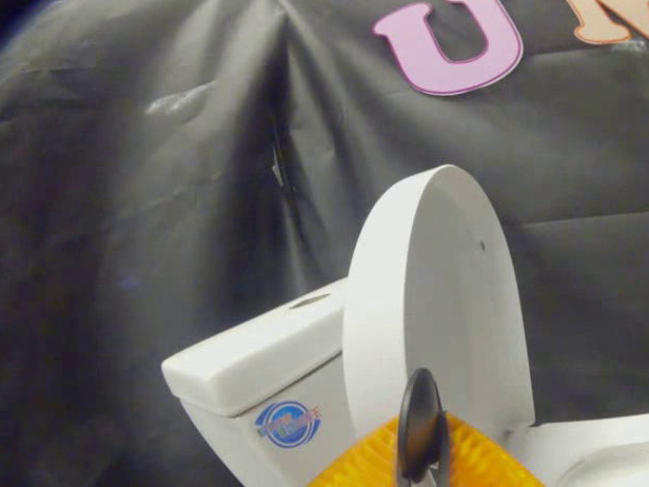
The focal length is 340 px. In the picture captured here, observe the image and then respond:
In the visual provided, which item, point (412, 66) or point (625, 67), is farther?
point (412, 66)

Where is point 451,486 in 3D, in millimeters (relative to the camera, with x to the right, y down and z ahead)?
(32, 84, 74)

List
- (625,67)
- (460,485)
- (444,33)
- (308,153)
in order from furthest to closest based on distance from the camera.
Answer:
1. (308,153)
2. (444,33)
3. (625,67)
4. (460,485)

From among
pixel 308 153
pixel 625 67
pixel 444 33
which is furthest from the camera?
pixel 308 153

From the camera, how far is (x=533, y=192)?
1.537 feet

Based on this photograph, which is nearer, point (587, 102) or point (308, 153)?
point (587, 102)

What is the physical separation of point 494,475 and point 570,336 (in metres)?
0.514

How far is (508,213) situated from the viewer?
501 millimetres

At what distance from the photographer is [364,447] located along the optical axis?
10.2 centimetres

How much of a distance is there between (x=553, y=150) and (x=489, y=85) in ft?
0.567

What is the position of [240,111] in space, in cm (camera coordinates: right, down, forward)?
(-20.4, -33.3, 70.6)

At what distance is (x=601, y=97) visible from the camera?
1.220 ft

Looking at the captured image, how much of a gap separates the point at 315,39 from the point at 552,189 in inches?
26.66

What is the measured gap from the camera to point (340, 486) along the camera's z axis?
82 millimetres

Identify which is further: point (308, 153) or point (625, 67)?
point (308, 153)

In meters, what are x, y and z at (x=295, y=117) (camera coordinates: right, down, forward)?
(-0.083, -0.325, 0.743)

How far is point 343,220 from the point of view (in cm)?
69.4

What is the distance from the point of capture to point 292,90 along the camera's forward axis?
0.747 m

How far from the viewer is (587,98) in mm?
386

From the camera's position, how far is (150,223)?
628 millimetres

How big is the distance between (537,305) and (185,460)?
2.561 ft

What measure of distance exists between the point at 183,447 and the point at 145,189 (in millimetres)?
586

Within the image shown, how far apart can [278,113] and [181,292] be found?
48.8 centimetres
